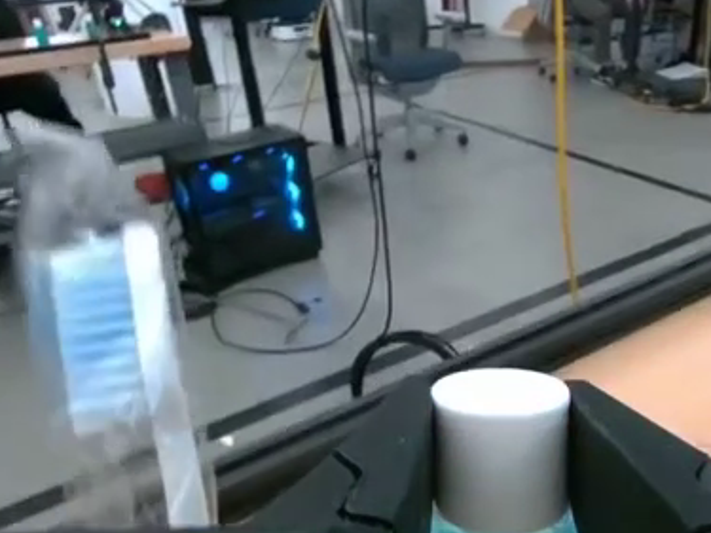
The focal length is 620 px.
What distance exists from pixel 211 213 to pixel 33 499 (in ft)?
3.529

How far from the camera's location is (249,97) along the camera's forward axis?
2911 mm

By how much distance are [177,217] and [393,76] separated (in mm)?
1544

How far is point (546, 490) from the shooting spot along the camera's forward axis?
8.7cm

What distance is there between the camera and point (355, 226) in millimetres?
2685

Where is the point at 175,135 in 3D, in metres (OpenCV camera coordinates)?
(-0.634, -0.466, 2.333)

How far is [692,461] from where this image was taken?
0.067m

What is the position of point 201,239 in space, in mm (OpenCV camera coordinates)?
(-531, -91, 2269)

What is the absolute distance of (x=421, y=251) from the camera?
2.392m

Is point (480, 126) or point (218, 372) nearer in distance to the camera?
point (218, 372)

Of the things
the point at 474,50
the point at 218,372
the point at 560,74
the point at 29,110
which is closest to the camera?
the point at 560,74

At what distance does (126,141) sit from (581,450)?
7.867ft

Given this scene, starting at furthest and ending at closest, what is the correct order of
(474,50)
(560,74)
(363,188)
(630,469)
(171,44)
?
(474,50) > (363,188) > (171,44) > (560,74) > (630,469)

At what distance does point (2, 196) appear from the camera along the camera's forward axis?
2550mm

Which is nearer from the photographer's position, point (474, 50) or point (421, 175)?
point (421, 175)

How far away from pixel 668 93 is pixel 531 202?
191.7cm

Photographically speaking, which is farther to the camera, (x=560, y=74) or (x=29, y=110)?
(x=29, y=110)

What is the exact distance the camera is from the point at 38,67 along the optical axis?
2.036 metres

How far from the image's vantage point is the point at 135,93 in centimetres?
265.1

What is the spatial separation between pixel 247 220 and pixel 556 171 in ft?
5.192

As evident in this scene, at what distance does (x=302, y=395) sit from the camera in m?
1.684

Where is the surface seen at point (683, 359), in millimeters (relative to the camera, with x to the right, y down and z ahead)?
(168, 48, 294)

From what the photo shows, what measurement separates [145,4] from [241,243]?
3.451ft
